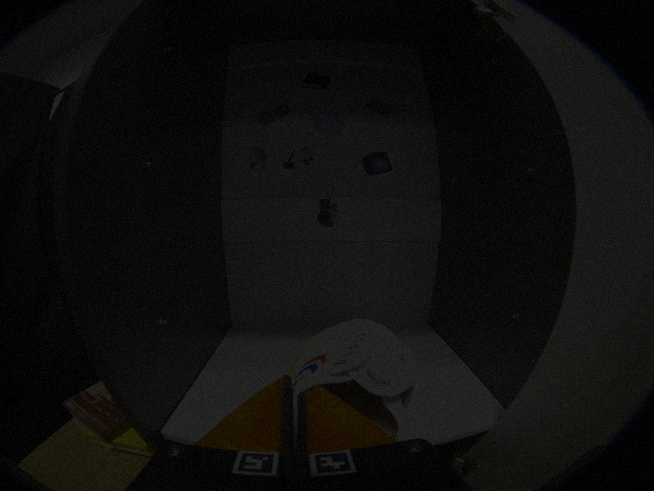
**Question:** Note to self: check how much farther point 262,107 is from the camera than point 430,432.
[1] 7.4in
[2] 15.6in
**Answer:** [1]

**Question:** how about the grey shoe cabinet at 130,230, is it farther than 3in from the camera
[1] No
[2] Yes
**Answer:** [2]

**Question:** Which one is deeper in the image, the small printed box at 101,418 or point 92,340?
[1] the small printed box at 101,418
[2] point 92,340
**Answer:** [1]

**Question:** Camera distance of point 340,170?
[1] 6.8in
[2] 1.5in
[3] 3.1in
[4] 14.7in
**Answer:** [4]

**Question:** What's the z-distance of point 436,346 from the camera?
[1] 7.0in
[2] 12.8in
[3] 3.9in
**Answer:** [2]

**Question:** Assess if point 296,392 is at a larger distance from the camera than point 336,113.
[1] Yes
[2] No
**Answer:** [2]

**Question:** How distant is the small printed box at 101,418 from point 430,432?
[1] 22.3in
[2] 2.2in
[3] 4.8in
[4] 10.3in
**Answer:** [1]

